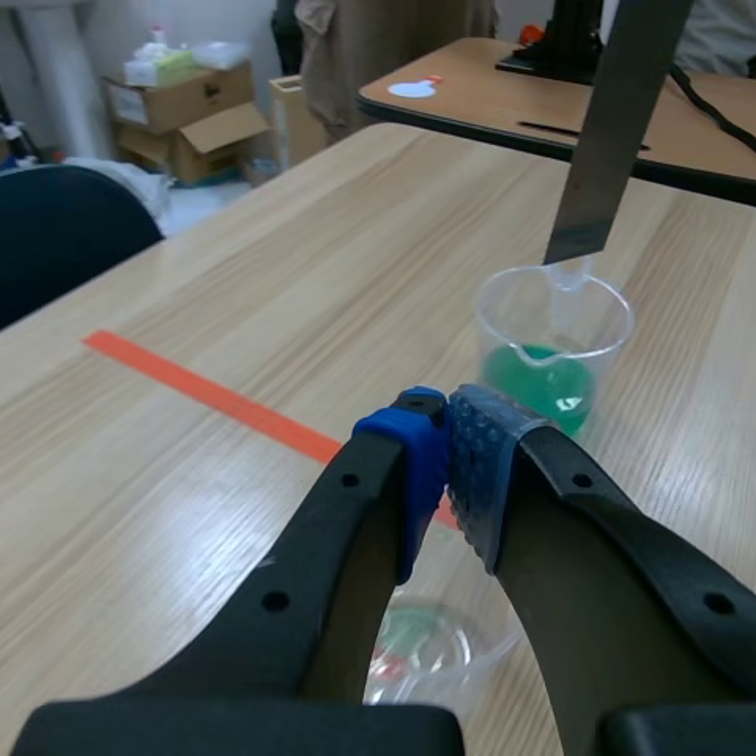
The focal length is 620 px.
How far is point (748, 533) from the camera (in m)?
0.365
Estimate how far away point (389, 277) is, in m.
0.553
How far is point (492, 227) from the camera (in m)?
0.626
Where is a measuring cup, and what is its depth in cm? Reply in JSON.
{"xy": [556, 329], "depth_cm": 42.4}
